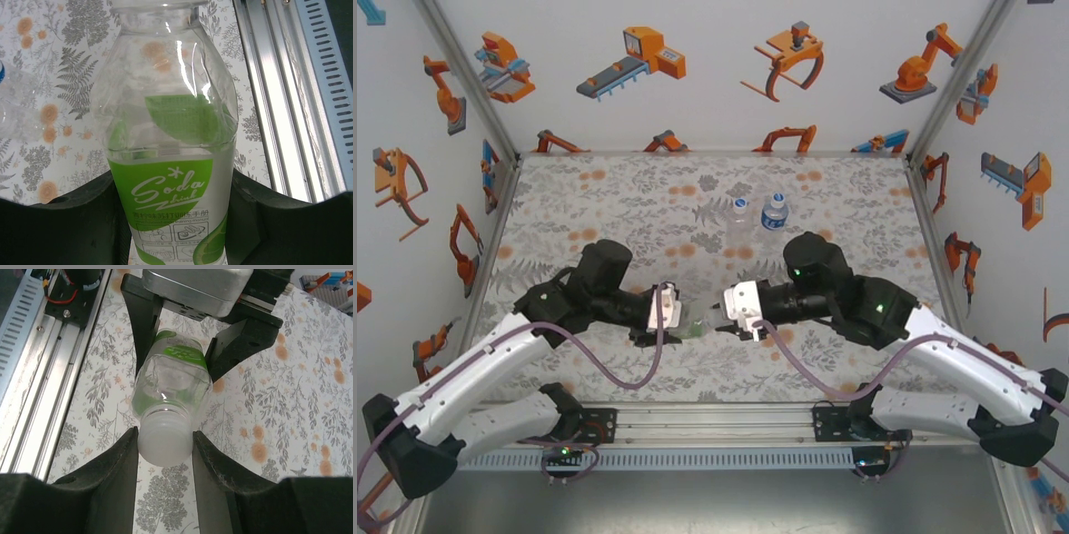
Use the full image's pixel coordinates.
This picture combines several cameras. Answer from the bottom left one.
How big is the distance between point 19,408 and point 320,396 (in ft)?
2.172

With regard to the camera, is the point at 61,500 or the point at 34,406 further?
the point at 34,406

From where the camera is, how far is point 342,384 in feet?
2.264

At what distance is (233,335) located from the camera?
0.173m

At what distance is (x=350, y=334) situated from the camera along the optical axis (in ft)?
2.509

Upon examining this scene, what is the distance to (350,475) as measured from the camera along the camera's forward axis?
0.618m

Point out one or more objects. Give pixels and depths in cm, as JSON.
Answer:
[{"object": "white bottle cap", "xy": [165, 438], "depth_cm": 14.0}]

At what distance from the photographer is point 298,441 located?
0.576 m

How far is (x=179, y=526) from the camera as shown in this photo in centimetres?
42.2

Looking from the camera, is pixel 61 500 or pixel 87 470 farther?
pixel 87 470

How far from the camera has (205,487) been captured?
0.098 metres

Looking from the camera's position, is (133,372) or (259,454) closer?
(133,372)

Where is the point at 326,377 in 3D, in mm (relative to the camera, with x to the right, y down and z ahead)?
(396, -64, 671)

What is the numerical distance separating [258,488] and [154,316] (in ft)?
0.475

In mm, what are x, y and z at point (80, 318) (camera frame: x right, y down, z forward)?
(-168, -146, 432)

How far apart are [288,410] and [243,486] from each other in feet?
1.875

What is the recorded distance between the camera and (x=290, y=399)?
1.962 feet

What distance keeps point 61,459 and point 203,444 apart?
32.8 centimetres
